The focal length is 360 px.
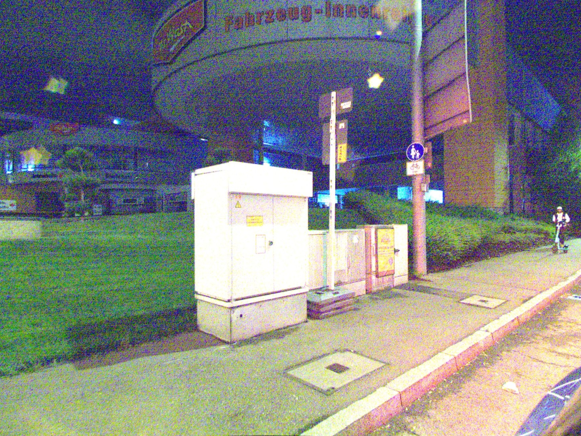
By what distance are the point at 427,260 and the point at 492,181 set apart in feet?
63.6

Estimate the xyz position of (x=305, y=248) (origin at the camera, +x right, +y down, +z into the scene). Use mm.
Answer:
(196, 382, 4709)

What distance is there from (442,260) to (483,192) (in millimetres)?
18263

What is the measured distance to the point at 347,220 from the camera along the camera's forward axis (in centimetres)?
1353

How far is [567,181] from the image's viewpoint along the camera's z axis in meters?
30.1

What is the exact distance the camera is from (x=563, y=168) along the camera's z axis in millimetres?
29373

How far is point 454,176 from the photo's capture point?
1040 inches

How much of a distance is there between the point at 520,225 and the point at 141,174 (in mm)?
43819

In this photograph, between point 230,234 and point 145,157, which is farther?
point 145,157

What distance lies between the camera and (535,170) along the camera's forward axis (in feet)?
125

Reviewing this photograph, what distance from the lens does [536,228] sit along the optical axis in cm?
2065

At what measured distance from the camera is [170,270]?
6.27 meters

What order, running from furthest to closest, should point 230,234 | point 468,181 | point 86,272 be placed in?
point 468,181, point 86,272, point 230,234

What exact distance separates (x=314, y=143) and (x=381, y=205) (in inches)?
1490

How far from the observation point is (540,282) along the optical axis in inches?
305

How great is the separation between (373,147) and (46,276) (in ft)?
169

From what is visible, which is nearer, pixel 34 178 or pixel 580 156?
pixel 580 156

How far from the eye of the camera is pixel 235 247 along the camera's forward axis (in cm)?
389

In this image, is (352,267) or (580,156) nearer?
(352,267)

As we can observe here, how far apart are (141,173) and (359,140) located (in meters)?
29.9

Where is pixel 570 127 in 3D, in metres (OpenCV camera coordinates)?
(22.50, -7.03, 30.38)

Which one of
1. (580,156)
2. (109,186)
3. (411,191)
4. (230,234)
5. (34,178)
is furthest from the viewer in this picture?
(411,191)

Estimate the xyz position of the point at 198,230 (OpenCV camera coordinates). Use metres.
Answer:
(-1.11, 0.14, 4.28)
